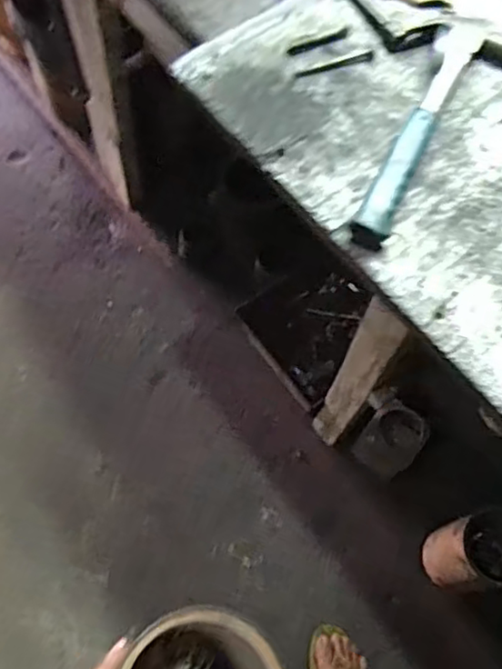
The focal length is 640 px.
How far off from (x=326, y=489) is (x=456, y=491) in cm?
27.9

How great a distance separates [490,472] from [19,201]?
1.329 m

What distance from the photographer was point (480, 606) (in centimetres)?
127.6

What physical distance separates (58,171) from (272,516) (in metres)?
1.068

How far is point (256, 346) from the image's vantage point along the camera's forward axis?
4.864ft

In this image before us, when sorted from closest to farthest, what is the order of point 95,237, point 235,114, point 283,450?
point 235,114, point 283,450, point 95,237

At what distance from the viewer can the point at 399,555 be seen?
1.321m

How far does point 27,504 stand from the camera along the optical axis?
1.394 m

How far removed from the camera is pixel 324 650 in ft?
4.077

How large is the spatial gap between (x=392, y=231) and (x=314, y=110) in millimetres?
181

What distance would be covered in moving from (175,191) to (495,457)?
0.934m

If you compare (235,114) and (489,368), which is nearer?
(489,368)

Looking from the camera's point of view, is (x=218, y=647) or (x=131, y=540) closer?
(x=218, y=647)

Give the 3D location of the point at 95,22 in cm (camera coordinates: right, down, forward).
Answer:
(-26.6, -53.6, 109.9)

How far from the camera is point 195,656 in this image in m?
0.601

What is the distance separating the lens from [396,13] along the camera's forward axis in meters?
0.794

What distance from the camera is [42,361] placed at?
1528mm

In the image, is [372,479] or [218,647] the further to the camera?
[372,479]

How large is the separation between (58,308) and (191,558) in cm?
68.3

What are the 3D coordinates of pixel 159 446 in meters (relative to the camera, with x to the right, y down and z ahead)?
(-0.201, 0.248, 1.417)

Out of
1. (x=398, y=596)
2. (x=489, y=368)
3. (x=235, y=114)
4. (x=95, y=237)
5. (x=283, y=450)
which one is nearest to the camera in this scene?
(x=489, y=368)

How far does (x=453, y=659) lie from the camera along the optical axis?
4.215ft

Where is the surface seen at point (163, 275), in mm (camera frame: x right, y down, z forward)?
(-216, -145, 1586)
